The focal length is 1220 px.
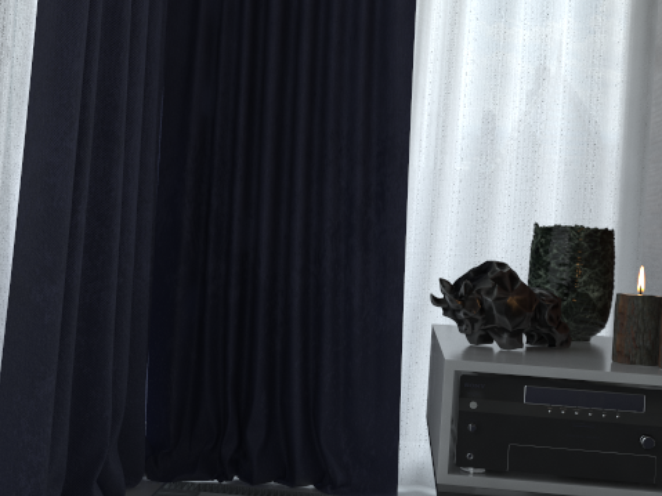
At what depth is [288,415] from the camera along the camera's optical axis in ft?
10.7

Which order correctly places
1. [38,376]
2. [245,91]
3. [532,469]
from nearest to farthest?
[532,469]
[38,376]
[245,91]

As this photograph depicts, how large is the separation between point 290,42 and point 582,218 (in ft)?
3.01

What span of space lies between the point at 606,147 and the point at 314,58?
82 cm

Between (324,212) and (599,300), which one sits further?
(324,212)

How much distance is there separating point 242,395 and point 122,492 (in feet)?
1.88

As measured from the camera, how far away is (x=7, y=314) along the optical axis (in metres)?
2.13

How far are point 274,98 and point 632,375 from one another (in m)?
1.64

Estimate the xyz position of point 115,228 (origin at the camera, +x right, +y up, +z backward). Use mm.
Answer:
(-468, 42, -2628)

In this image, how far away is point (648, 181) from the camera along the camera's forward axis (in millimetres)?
2589

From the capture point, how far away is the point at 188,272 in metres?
3.30

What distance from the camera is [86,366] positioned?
2.62m

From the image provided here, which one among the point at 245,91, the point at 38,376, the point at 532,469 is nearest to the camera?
the point at 532,469

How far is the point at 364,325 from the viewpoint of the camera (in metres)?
3.28

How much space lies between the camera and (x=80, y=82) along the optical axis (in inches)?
91.5

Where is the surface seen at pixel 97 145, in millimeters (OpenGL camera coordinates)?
(-501, 220, -2593)

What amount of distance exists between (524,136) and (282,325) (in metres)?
0.83

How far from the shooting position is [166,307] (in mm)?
3298

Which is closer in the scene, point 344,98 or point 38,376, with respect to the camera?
point 38,376

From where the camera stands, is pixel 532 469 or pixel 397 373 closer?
pixel 532 469

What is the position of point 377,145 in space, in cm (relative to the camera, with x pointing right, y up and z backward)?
(13, 28, -329)

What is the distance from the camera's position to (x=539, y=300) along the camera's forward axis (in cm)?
213

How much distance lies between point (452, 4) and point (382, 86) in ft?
0.99
